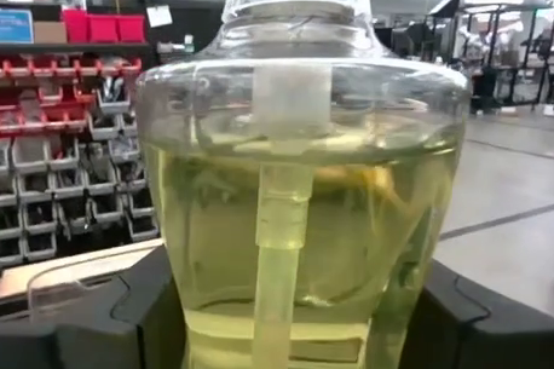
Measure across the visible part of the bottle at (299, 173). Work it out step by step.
Real size ≈ 5.1 cm
Endpoints: (149, 173), (454, 173)
Size in the image = 454 - 149 = 305 px
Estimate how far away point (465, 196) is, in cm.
311.0
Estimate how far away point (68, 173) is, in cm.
203.5
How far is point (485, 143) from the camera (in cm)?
458.8
